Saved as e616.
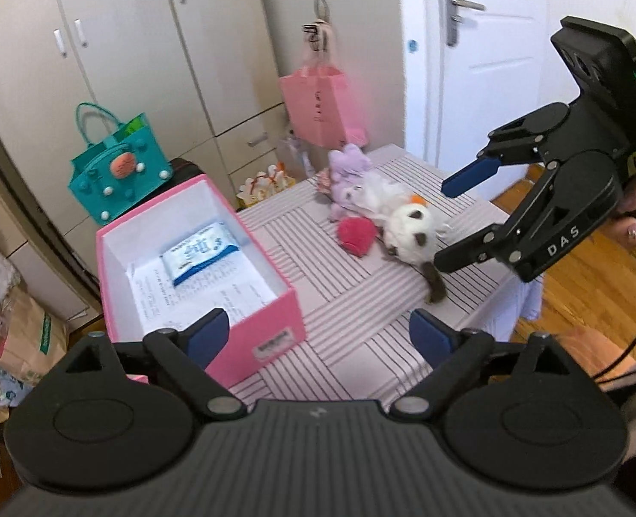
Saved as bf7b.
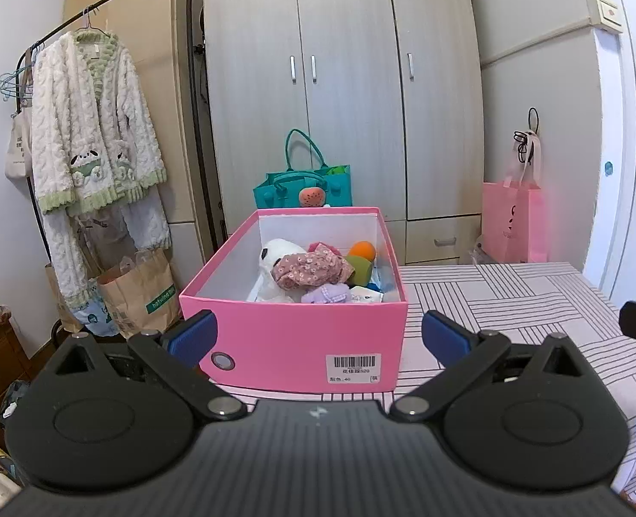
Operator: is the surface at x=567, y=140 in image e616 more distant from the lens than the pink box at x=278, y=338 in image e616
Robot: no
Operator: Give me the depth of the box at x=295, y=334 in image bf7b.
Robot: 269 millimeters
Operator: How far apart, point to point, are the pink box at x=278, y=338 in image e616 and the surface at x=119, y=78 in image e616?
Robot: 981 millimeters
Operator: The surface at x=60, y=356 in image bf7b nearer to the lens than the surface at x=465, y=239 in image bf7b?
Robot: yes
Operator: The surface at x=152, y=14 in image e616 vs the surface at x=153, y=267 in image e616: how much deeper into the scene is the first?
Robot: 193 millimeters
